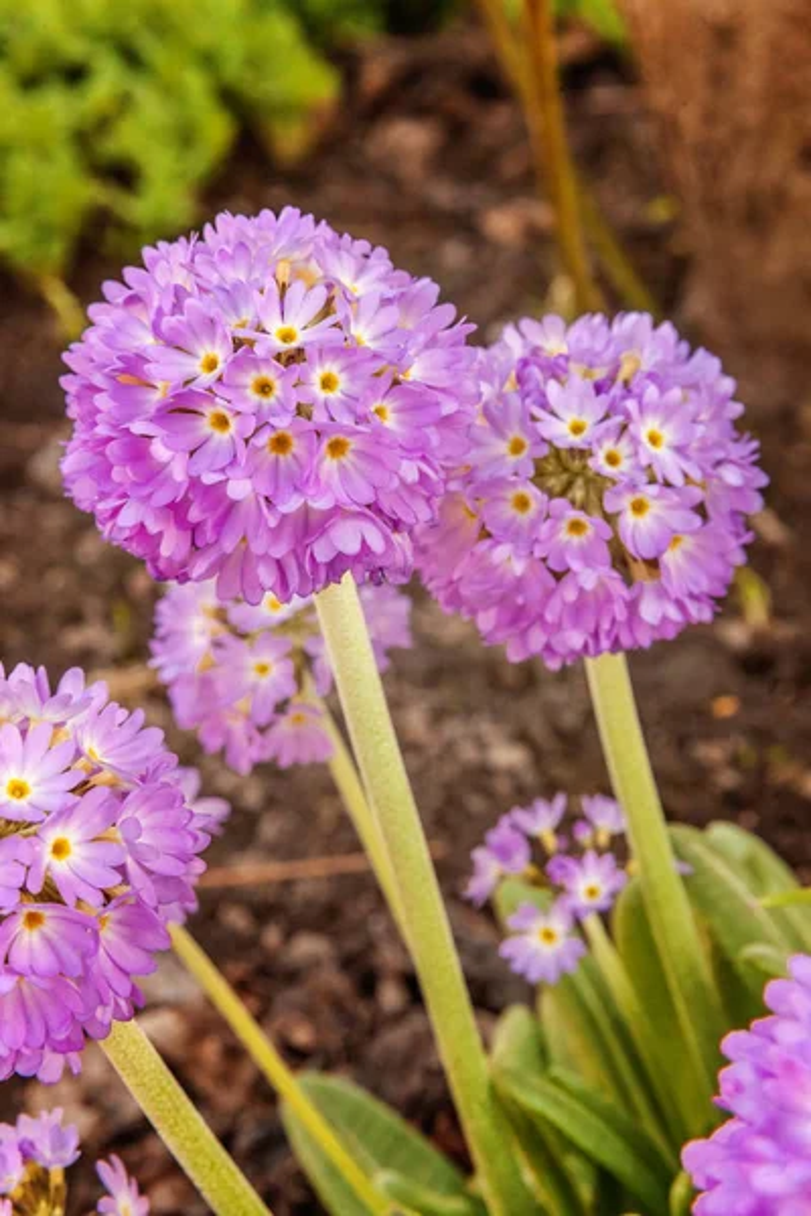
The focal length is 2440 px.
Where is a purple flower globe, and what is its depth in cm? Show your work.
Pixel: (266, 406)
Edges: (67, 446), (473, 377)
Span in the image = √((473 - 67)² + (446 - 377)²) = 412 px
Physical span ≈ 6.7 cm
Distance = focal length × physical span / span in the image = 2440 × 6.7 / 412 = 39.7 cm
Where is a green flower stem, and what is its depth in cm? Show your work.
Pixel: (655, 866)
Edges: (603, 655), (708, 1101)
Span in the image = √((708 - 603)² + (1101 - 655)²) = 458 px
Physical span ≈ 9.3 cm
Distance = focal length × physical span / span in the image = 2440 × 9.3 / 458 = 49.5 cm
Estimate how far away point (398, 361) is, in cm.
39.7
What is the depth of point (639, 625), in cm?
43.9
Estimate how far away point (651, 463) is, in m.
0.429
